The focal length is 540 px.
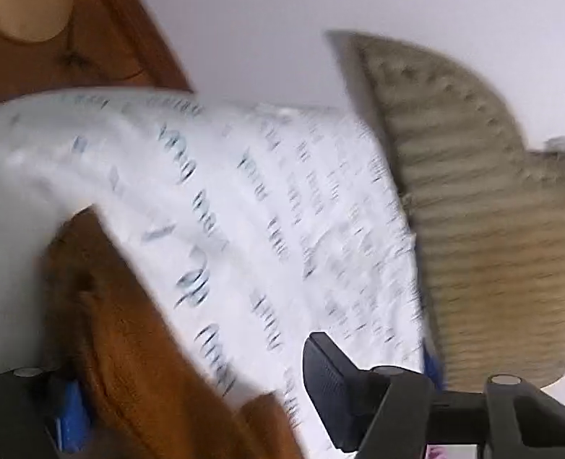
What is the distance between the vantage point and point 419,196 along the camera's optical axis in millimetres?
1336

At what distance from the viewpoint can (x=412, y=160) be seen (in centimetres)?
124.5

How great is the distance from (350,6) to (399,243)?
0.531 metres

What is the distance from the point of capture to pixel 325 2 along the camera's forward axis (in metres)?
1.005

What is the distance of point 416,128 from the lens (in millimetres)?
1171

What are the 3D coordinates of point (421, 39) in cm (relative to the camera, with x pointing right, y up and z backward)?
(29.2, 38.3, -104.9)

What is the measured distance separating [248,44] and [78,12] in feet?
1.165

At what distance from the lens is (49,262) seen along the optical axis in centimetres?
13.3

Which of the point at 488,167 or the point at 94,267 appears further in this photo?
the point at 488,167

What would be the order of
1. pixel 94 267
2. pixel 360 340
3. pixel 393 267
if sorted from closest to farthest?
pixel 94 267 → pixel 360 340 → pixel 393 267

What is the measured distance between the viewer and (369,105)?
1.183m

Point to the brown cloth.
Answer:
(145, 350)

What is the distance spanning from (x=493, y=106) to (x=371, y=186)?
0.616m

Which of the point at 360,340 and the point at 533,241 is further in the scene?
the point at 533,241

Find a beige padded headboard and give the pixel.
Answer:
(492, 213)

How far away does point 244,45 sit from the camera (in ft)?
3.570

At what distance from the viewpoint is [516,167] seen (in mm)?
1236

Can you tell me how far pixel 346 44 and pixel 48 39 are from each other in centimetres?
58.5

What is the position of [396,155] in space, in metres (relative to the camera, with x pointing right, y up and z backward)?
(0.264, 0.168, -1.237)
